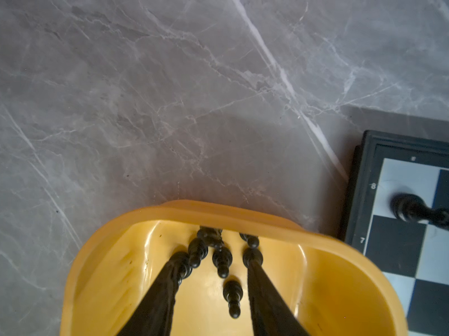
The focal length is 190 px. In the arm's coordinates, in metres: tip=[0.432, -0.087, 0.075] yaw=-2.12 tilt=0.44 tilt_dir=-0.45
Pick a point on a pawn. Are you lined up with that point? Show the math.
Pawn: pixel (232, 297)
Going straight down, the gripper lands at: (213, 236)
Gap right in the picture: about 0.013 m
Gap up in the picture: about -0.045 m
Picture right, in the arm's axes = (cos(yaw), sin(yaw)) = (cos(-2.12), sin(-2.12)) = (-0.522, -0.853)
Picture up, in the arm's axes = (-sin(yaw), cos(yaw)) = (0.853, -0.522)
Move = gap right * picture right + gap up * picture up = 0.013 * (-0.522, -0.853) + (-0.045) * (0.853, -0.522) = (-0.045, 0.012) m
New position = tip + move = (0.432, -0.087) + (-0.045, 0.012) = (0.387, -0.075) m
Distance to move = sqrt((-0.045)^2 + 0.012^2) = 0.047 m
Lined up (within 0.02 m)? 0.047 >= 0.02, so no
